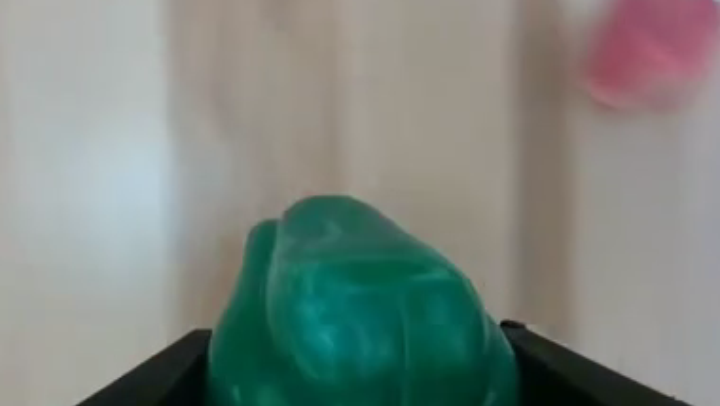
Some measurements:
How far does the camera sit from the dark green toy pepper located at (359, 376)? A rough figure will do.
8 centimetres
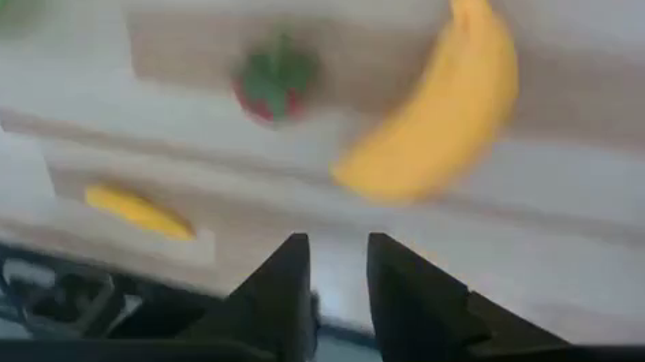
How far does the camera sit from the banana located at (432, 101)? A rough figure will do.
17 centimetres
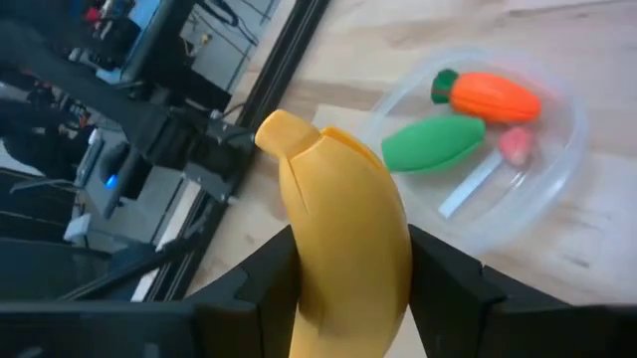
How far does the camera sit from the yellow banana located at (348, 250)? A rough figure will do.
8 centimetres
